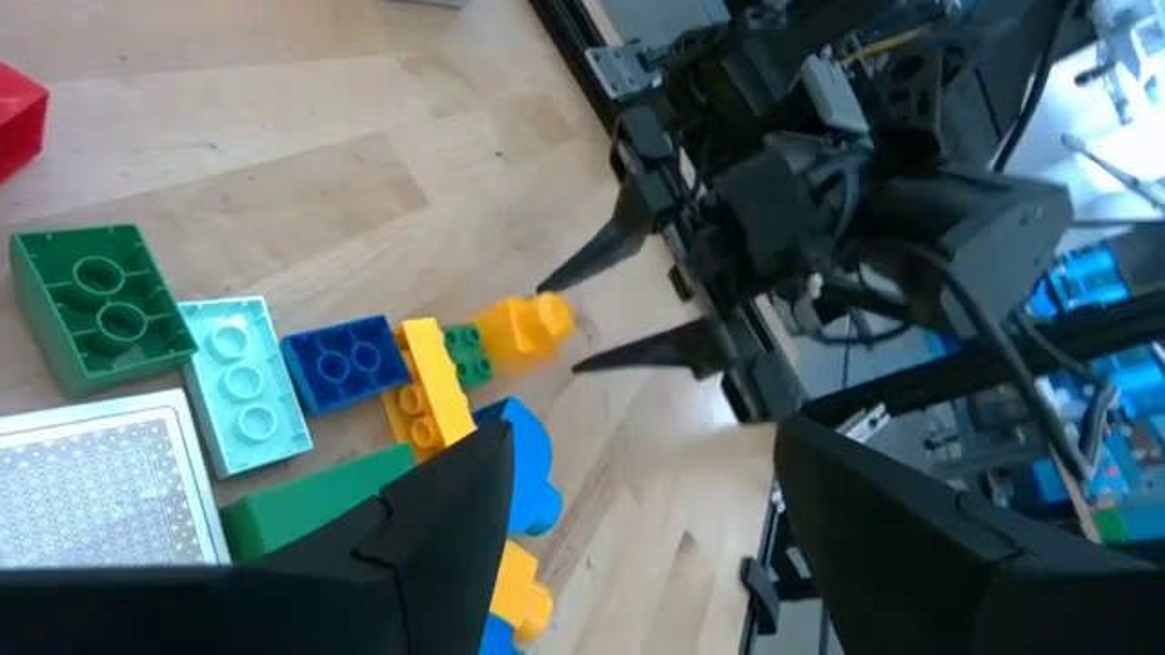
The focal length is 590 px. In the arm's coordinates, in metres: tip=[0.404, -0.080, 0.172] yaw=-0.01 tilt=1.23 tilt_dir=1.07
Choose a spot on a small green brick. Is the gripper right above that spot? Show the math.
Small green brick: at (463, 337)
Going straight down, the gripper lands at: (209, 577)
Error right in the picture ≈ 0.065 m
Error up in the picture ≈ 0.122 m
Picture right, in the arm's axes = (cos(yaw), sin(yaw)) = (cos(-0.01), sin(-0.01)) = (1.000, -0.010)
Picture up, in the arm's axes = (-sin(yaw), cos(yaw)) = (0.010, 1.000)
Move = error right * picture right + error up * picture up = 0.065 * (1.000, -0.010) + 0.122 * (0.010, 1.000) = (0.066, 0.121) m
Target = tip + move = (0.404, -0.080) + (0.066, 0.121) = (0.470, 0.041) m
Length of the move = sqrt(0.066^2 + 0.121^2) = 0.138 m
Lined up (within 0.02 m)? 0.138 >= 0.02, so no
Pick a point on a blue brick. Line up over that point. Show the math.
Blue brick: at (346, 362)
Going straight down, the gripper lands at: (209, 577)
Error right in the picture ≈ 0.012 m
Error up in the picture ≈ 0.082 m
Picture right, in the arm's axes = (cos(yaw), sin(yaw)) = (cos(-0.01), sin(-0.01)) = (1.000, -0.010)
Picture up, in the arm's axes = (-sin(yaw), cos(yaw)) = (0.010, 1.000)
Move = error right * picture right + error up * picture up = 0.012 * (1.000, -0.010) + 0.082 * (0.010, 1.000) = (0.013, 0.082) m
Target = tip + move = (0.404, -0.080) + (0.013, 0.082) = (0.417, 0.002) m
Length of the move = sqrt(0.013^2 + 0.082^2) = 0.083 m
Lined up before the move (within 0.02 m)? 0.083 >= 0.02, so no
